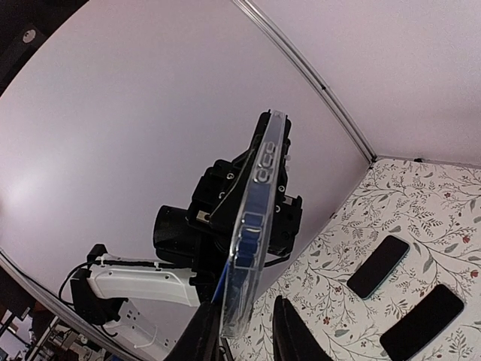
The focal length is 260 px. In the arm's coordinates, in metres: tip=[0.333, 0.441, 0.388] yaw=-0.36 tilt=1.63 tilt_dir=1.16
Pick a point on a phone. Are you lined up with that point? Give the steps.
Phone: at (440, 307)
Spot straight below the gripper: (245, 310)
Offset right in the image ~ 0.086 m
Offset up in the image ~ 0.129 m
Image right, in the arm's axes = (cos(yaw), sin(yaw)) = (cos(-0.36), sin(-0.36)) = (0.936, -0.352)
Image up, in the arm's axes = (-sin(yaw), cos(yaw)) = (0.352, 0.936)
Move = offset right * image right + offset up * image up = 0.086 * (0.936, -0.352) + 0.129 * (0.352, 0.936) = (0.126, 0.090) m
Target = tip + move = (0.333, 0.441) + (0.126, 0.090) = (0.459, 0.531) m
Distance to move = sqrt(0.126**2 + 0.090**2) = 0.155 m
Lined up (within 0.02 m)? 0.155 >= 0.02, so no
